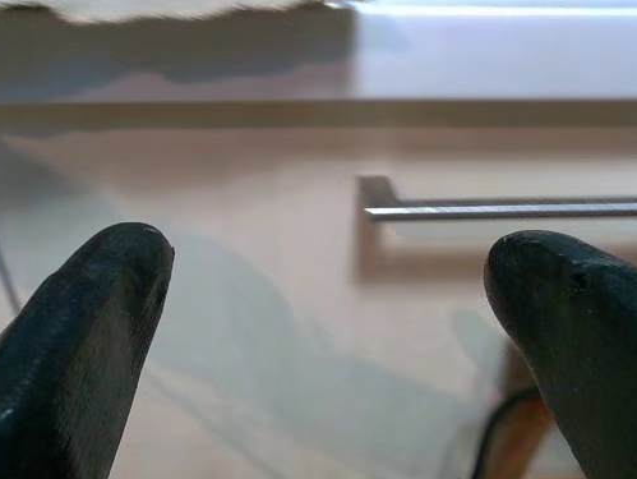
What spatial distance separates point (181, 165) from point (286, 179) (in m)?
0.049

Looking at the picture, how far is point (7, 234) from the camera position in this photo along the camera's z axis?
0.801 feet

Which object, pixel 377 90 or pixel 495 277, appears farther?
pixel 377 90

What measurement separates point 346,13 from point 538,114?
100 mm

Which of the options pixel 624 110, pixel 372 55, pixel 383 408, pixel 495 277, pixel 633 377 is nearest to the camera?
pixel 633 377

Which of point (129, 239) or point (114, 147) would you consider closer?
point (129, 239)

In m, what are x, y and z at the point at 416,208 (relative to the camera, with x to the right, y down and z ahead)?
(0.043, -0.014, 0.231)

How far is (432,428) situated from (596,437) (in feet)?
0.977

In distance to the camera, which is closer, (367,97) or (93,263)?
(93,263)

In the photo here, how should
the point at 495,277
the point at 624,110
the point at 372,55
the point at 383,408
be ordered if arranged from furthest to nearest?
the point at 383,408, the point at 624,110, the point at 372,55, the point at 495,277

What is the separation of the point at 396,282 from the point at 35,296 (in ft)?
0.748

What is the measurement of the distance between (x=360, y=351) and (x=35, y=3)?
0.789 feet

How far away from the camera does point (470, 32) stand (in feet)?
0.642

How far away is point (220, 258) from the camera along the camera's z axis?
26.2 centimetres

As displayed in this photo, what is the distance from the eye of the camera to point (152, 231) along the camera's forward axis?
94 millimetres

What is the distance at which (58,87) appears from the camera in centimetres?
18.7

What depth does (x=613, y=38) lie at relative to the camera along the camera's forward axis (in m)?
0.202

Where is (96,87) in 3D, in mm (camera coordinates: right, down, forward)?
(-86, -59, 190)

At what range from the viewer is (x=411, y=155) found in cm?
23.6

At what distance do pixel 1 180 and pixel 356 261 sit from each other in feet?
0.579

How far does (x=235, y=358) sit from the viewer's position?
304 mm

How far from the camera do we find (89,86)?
0.189 metres

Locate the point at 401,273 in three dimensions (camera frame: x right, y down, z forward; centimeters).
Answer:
(4.4, 1.8, 27.8)
